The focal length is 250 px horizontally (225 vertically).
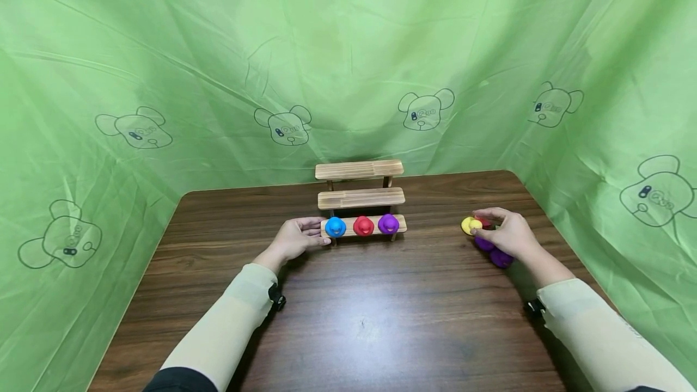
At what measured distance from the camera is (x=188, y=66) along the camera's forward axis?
45.7 cm

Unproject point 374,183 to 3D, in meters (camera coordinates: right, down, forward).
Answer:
(0.073, -0.040, 0.765)

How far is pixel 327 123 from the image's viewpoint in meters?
0.57

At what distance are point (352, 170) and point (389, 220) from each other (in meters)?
0.15

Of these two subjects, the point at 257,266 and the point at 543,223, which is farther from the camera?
the point at 543,223

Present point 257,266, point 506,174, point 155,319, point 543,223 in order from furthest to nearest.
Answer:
point 506,174 → point 543,223 → point 155,319 → point 257,266

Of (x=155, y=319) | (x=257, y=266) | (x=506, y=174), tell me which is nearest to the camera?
(x=257, y=266)

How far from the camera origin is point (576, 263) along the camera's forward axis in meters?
0.58

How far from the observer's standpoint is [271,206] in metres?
0.71

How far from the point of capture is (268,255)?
0.49 meters

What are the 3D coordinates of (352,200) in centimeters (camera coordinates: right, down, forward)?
(0.5, 1.4, 57.6)

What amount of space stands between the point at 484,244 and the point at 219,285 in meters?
0.60

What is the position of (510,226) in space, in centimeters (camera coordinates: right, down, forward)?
(32.2, 7.1, 50.9)

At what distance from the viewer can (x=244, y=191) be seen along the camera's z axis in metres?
0.76

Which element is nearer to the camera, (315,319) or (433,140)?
(315,319)

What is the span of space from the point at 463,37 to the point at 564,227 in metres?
0.54

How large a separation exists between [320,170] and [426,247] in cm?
32.2

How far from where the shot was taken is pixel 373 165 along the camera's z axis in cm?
57.7

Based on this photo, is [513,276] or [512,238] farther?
[513,276]

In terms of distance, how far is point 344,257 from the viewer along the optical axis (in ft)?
1.96

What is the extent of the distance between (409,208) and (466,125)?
26.9 cm

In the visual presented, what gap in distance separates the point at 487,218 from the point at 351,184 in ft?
1.21

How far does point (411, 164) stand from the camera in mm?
723
